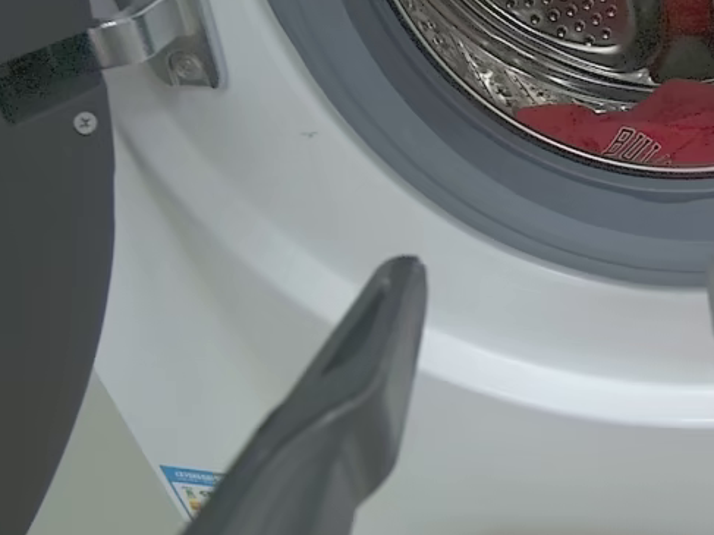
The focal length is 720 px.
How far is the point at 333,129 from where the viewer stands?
324 millimetres

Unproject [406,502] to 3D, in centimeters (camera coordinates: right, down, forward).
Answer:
(3.1, 14.9, 47.6)

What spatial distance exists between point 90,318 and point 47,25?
10.7 cm

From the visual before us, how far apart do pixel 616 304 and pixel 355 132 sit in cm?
14.8

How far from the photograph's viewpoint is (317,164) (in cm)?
33.8

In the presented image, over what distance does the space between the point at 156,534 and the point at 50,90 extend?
445 mm

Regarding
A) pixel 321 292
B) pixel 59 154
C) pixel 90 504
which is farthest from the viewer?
pixel 90 504

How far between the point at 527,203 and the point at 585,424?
0.443 feet

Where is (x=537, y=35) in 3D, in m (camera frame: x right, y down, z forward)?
(0.161, -0.216, 0.655)

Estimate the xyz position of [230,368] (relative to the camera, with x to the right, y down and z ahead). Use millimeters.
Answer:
(-63, 54, 423)

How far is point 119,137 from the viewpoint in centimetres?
33.6

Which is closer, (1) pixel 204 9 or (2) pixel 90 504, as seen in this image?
(1) pixel 204 9

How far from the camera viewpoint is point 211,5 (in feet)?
0.99

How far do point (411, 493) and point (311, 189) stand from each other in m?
0.22

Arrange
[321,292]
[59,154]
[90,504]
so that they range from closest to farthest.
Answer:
[59,154] < [321,292] < [90,504]

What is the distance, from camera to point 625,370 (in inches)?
14.43

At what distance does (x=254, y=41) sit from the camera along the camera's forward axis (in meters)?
0.31

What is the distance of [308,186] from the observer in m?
0.35

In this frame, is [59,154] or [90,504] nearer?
[59,154]

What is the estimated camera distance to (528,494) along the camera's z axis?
435 mm

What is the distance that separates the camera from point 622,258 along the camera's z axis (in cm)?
32.3

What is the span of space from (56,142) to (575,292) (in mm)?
218
